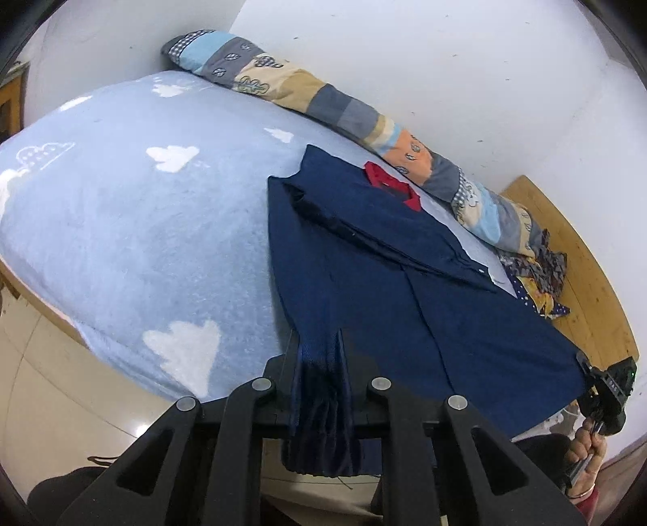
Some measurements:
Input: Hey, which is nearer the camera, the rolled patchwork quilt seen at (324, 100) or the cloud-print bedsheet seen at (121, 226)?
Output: the cloud-print bedsheet
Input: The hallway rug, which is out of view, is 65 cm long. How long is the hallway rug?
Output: The hallway rug is 65 cm long.
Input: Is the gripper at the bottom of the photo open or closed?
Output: Open
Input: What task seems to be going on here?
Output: Someone seems to be handling or folding clothing on a bed with hand-held grippers.
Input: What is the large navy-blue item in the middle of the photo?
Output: A piece of clothing
